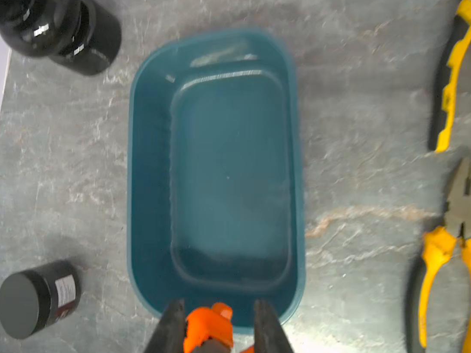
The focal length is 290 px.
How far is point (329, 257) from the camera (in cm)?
27.8
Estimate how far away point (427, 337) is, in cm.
24.7
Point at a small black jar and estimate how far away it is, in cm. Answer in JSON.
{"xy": [39, 298], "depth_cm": 32.3}
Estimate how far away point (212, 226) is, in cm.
31.9
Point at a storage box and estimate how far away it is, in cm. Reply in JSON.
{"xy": [148, 173], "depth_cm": 30.7}
